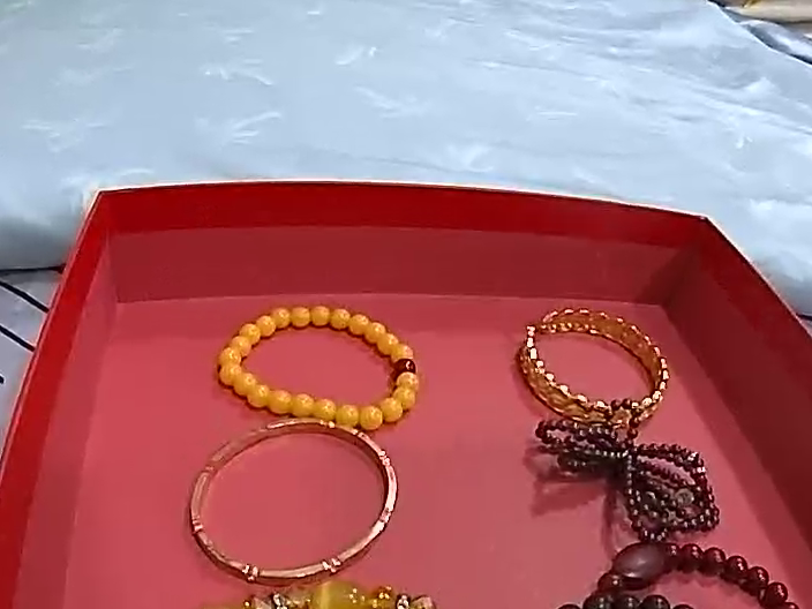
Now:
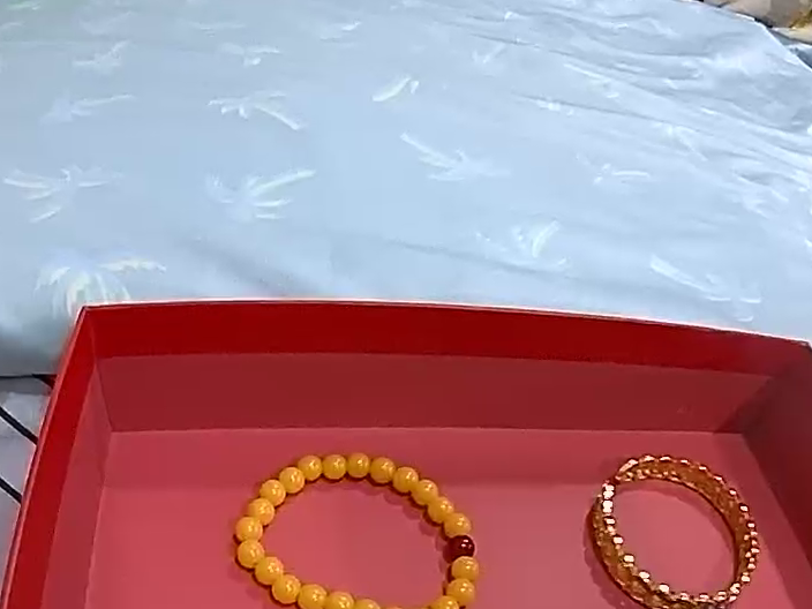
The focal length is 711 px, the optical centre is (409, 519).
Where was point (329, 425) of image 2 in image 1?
[300, 291]
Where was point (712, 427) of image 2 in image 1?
[630, 297]
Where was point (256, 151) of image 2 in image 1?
[236, 100]
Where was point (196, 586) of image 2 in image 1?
[185, 399]
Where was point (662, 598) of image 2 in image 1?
[579, 405]
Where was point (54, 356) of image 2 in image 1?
[70, 242]
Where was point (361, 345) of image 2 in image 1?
[320, 218]
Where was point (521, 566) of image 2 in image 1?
[457, 385]
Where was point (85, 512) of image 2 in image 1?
[96, 345]
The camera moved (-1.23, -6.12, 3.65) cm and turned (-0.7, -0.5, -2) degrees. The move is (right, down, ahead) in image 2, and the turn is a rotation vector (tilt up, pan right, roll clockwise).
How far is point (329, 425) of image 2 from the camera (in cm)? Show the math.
In image 1: (300, 291)
Lens distortion: too large to triangulate
Depth ~ 21.8 cm
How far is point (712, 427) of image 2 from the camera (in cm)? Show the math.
In image 1: (630, 297)
Lens distortion: too large to triangulate
Depth ~ 24.6 cm
